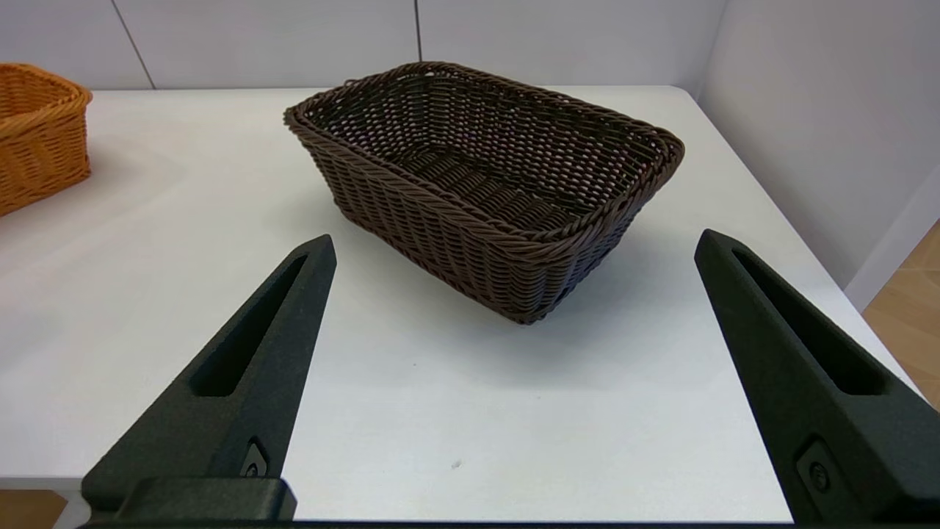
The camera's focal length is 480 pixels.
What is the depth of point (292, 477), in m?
0.304
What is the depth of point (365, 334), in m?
0.394
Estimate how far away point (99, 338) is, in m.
0.394
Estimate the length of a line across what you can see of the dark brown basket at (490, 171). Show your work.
Actual size ≈ 21.1 cm
Edge pixels: (406, 256), (517, 82)
Size in the image = sqrt((517 - 406)^2 + (256 - 82)^2) = 206 px
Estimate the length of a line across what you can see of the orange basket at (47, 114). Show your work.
Actual size ≈ 15.7 cm
Edge pixels: (45, 71), (45, 197)
Size in the image = 197 - 71 = 126 px
